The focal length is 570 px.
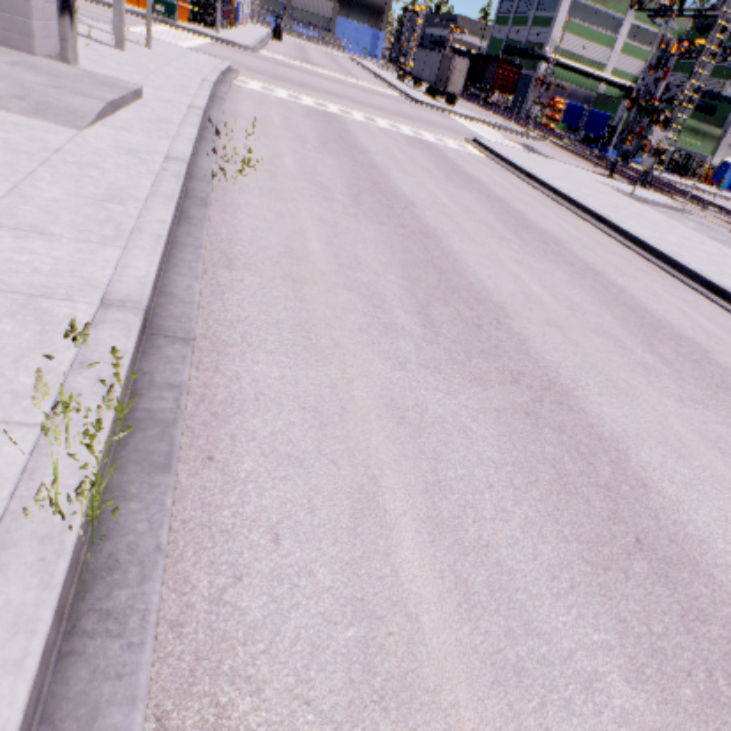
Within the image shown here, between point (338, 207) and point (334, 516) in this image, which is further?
point (338, 207)

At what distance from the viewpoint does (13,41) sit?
13041mm

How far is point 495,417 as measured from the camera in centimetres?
534

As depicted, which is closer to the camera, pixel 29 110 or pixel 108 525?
pixel 108 525

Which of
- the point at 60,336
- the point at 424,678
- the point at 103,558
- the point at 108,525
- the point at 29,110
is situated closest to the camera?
the point at 424,678

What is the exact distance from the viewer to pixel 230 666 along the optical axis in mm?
2597

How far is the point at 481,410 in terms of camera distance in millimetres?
5397

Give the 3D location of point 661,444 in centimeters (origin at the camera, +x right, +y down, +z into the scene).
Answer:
(313, 84, 566)

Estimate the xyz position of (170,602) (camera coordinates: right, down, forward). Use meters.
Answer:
(-0.99, 1.22, 2.85)

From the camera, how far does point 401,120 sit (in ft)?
94.9

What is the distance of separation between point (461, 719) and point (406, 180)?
14.1 meters

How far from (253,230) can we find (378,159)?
31.0ft

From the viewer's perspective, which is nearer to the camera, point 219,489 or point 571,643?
point 571,643

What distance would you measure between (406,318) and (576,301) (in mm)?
4050

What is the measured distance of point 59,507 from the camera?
275cm

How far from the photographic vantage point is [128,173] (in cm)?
836

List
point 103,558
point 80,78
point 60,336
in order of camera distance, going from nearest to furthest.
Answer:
point 103,558 → point 60,336 → point 80,78

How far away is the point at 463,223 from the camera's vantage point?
12.6 metres

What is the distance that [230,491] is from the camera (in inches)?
144

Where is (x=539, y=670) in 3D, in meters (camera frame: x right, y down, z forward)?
(0.98, 1.71, 2.90)

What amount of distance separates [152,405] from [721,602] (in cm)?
434

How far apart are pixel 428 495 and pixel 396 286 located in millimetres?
4328

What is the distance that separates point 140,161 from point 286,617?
8.01 metres
